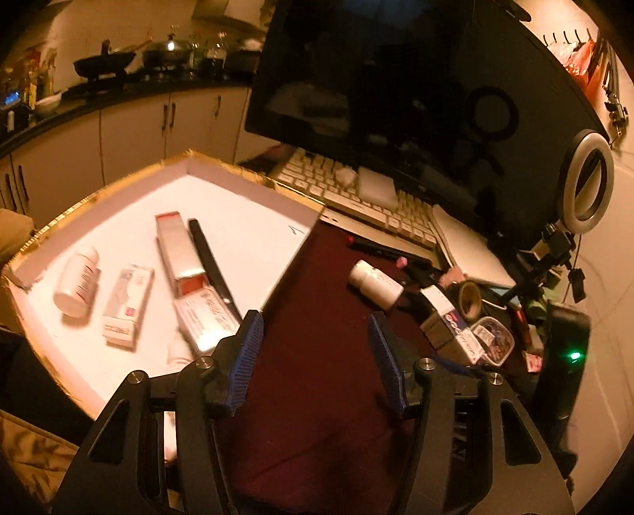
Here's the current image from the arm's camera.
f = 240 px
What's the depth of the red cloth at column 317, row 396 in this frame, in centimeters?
17.0 cm.

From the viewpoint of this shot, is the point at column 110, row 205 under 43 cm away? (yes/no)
Yes.

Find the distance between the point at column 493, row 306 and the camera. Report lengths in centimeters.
29.5 cm.

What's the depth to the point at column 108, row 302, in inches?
5.4 in.

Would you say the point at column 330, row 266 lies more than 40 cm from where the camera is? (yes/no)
No.

